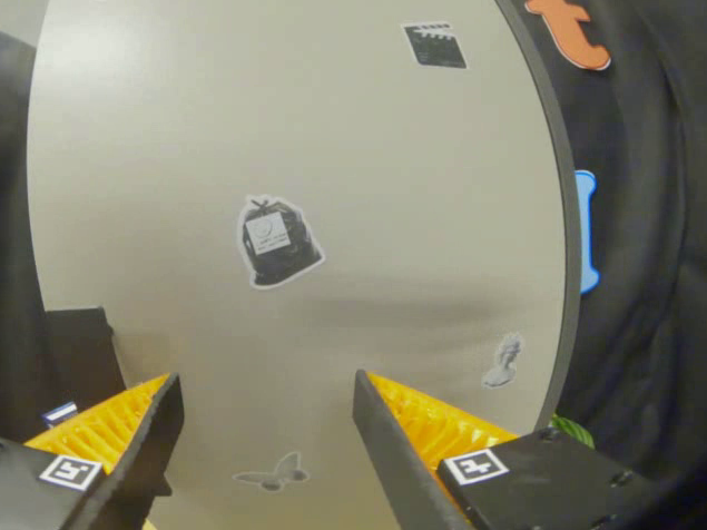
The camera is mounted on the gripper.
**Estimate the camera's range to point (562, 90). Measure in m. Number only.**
0.664

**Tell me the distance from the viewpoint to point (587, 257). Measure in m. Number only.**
0.749

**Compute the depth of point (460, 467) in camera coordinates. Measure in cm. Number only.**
7.6

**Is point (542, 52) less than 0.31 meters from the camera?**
no

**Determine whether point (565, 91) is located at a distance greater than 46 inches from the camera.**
no

